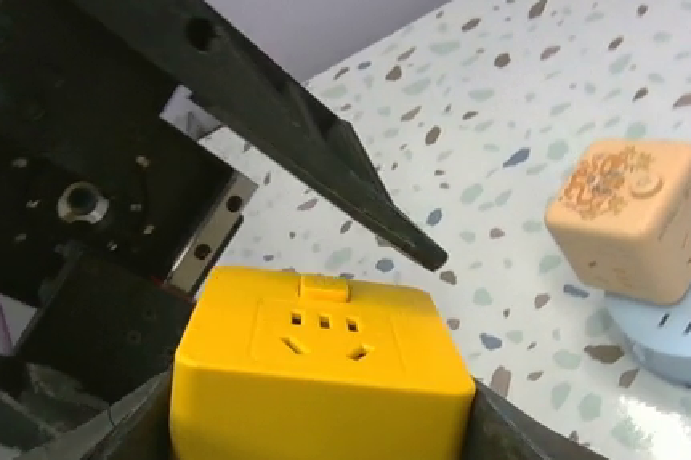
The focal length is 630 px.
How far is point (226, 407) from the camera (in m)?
0.118
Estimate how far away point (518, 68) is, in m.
0.515
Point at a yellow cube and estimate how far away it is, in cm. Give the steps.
Pixel: (324, 391)
Endpoints: (172, 429), (457, 455)
Span in pixels = sqrt((457 - 172)^2 + (455 - 429)^2) = 286 px
Actual span: about 5.6 cm
Distance from the camera = focal length * actual span / span in pixels = 630 * 5.6 / 286 = 12.3 cm
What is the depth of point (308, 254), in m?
0.509
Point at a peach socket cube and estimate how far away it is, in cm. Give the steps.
Pixel: (634, 220)
Endpoints: (594, 285), (685, 143)
Span in pixels = sqrt((685 - 594)^2 + (285 - 143)^2) = 169 px
Actual span: about 7.9 cm
Distance from the camera = focal length * actual span / span in pixels = 630 * 7.9 / 169 = 29.4 cm
